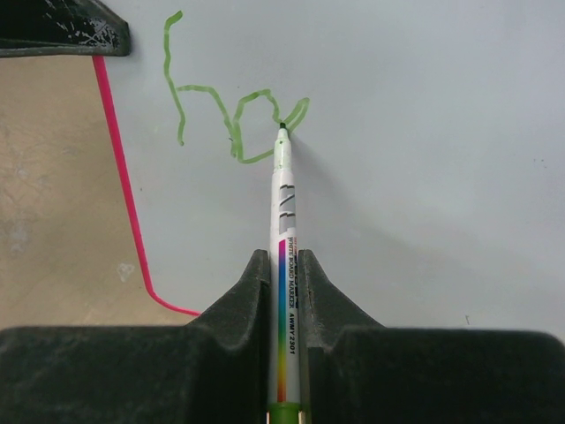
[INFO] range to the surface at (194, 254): 27.2 cm.
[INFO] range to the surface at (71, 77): 38.9 cm.
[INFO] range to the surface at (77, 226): 35.8 cm.
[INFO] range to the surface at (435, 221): 21.7 cm.
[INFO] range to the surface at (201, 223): 25.2 cm.
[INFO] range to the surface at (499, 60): 15.9 cm.
